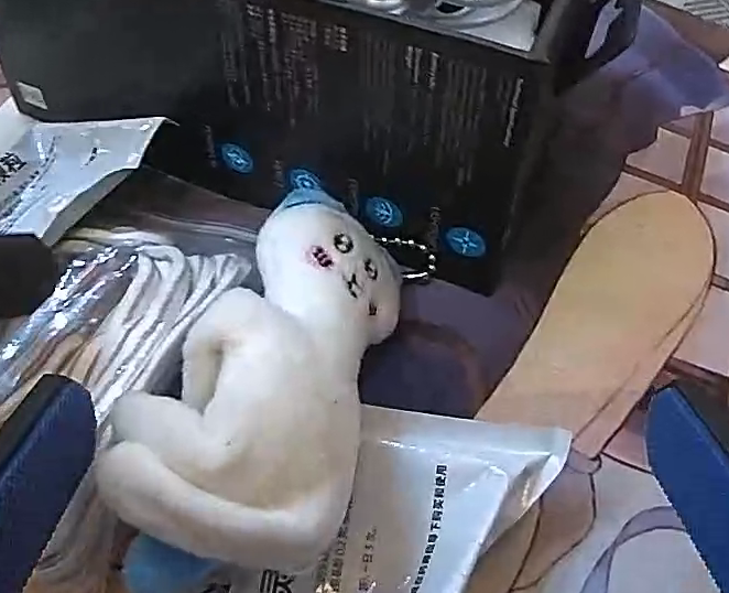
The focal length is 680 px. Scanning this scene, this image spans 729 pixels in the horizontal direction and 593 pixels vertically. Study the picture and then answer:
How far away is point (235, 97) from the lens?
158 mm

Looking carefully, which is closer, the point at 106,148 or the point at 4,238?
the point at 4,238

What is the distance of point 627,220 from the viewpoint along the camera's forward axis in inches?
7.47

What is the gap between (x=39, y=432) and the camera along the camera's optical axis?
0.291 ft

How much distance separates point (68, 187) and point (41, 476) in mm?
96

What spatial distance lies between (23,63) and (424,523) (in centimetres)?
18.1

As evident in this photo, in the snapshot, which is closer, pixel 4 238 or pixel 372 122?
pixel 4 238

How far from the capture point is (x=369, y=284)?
5.82 inches

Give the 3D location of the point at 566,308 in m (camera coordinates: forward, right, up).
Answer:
(0.173, 0.053, -0.004)

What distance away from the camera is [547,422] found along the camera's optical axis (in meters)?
0.15

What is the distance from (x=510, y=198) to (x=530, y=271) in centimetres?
4.0

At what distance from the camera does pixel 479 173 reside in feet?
0.47

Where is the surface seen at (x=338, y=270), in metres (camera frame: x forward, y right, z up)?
(0.142, -0.005, 0.005)

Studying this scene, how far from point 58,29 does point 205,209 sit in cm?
6.9

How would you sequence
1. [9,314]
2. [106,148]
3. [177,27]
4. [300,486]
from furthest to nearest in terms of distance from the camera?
[106,148], [177,27], [9,314], [300,486]

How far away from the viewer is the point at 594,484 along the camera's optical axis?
145 mm

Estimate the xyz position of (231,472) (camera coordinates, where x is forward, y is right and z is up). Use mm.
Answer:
(100, -20, -27)

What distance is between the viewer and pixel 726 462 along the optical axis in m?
0.08

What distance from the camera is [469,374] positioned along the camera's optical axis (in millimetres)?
162

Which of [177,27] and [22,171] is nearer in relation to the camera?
[177,27]

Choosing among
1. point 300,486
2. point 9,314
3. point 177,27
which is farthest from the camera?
point 177,27

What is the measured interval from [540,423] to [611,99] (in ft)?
0.42

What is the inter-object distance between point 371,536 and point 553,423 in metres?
0.05
